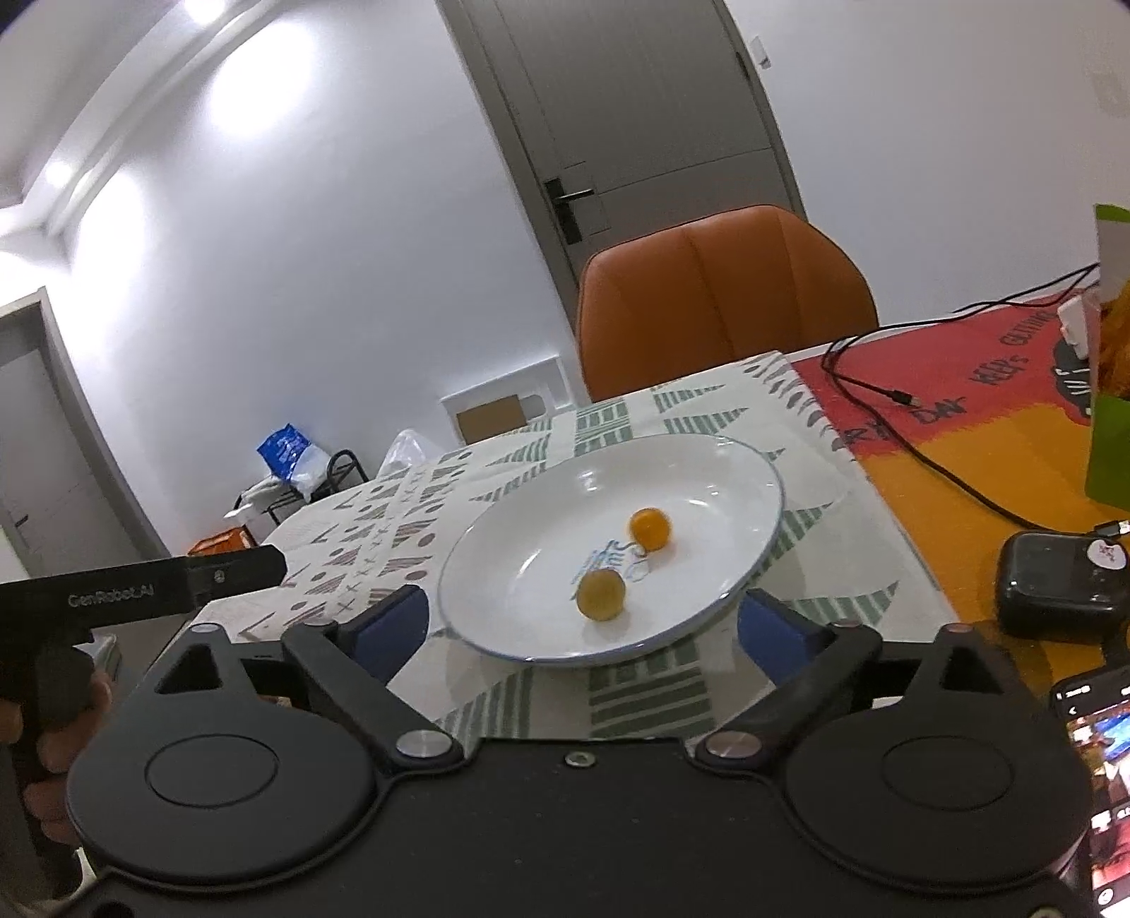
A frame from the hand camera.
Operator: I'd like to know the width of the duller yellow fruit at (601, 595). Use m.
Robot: About 0.027 m.
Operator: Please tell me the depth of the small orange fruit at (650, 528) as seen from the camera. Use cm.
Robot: The small orange fruit at (650, 528) sits about 31.5 cm away.
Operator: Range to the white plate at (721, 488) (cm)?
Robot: Its depth is about 32.0 cm.
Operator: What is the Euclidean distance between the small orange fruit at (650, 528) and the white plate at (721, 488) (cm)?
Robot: They're about 5.1 cm apart.
